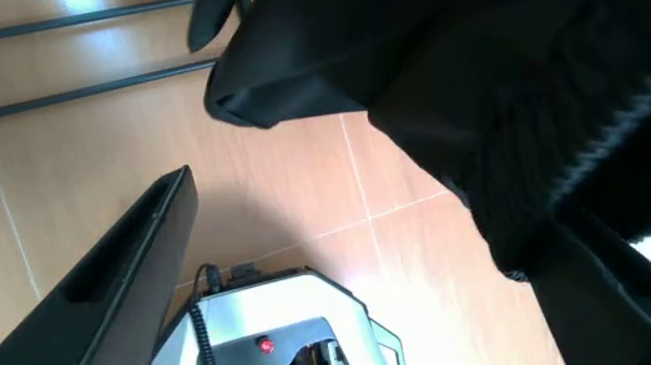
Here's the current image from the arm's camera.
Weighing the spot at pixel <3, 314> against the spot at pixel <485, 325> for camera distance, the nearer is the spot at pixel <3, 314>.
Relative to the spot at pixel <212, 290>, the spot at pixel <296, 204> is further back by 30.9 cm.
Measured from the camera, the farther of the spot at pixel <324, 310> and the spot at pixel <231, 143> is the spot at pixel <231, 143>.
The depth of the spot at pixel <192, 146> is 105.0 cm.
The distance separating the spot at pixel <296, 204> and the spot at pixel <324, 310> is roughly 34.6 cm.
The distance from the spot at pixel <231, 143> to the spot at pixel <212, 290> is 41.3 cm.
